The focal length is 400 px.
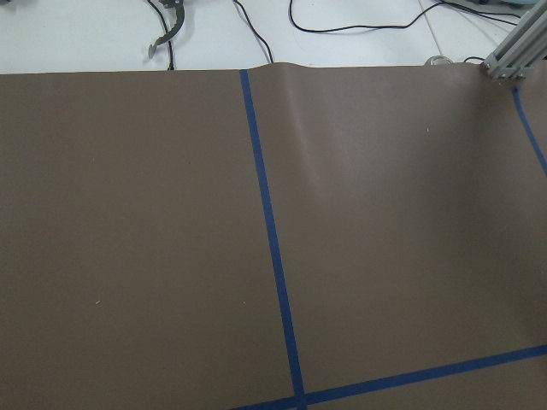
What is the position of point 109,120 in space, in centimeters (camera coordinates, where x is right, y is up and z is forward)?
(-19.3, 10.2, 46.8)

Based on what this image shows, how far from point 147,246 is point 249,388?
0.18m

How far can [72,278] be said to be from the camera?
1.289 ft

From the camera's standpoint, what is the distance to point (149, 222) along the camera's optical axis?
0.43 meters

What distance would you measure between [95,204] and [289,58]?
16.81 inches

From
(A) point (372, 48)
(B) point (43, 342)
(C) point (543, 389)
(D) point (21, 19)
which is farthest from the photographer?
(A) point (372, 48)

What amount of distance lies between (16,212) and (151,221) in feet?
0.45

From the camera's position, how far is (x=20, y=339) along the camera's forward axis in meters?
0.36

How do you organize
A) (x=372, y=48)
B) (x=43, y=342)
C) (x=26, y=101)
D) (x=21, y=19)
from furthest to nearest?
(x=372, y=48)
(x=21, y=19)
(x=26, y=101)
(x=43, y=342)

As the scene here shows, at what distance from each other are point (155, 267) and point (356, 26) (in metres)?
0.59

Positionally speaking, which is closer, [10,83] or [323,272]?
[323,272]

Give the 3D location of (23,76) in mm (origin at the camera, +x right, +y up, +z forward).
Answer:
(-299, 156, 472)

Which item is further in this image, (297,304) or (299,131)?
(299,131)

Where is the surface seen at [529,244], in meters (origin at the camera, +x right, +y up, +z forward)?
(0.319, -0.048, 0.494)

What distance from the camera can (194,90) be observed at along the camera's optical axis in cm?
50.3

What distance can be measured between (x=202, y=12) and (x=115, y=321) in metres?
0.55

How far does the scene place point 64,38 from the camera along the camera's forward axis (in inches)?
24.65

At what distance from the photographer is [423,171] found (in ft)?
1.68

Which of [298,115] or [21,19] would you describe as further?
[21,19]

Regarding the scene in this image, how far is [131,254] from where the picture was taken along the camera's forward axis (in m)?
0.41

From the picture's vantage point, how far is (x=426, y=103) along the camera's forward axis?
1.828 feet

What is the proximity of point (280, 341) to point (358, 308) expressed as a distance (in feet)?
0.30

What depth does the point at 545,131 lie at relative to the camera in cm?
57.4
